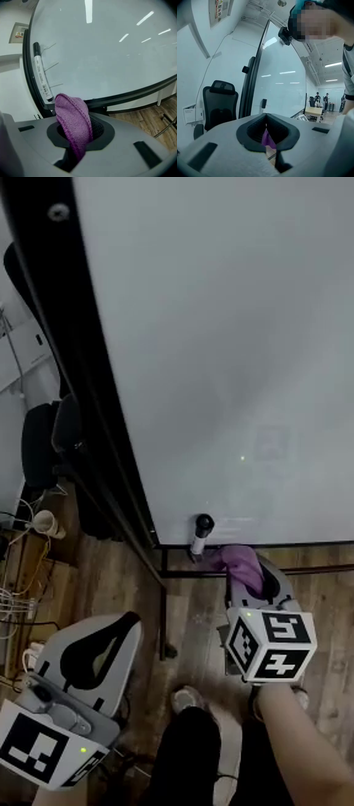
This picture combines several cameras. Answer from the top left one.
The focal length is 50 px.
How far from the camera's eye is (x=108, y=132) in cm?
5.8

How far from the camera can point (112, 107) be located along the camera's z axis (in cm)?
93.5

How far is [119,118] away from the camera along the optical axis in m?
0.84

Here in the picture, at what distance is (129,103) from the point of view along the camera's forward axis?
2.742ft

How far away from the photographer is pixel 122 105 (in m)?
0.88

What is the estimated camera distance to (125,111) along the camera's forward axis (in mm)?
869
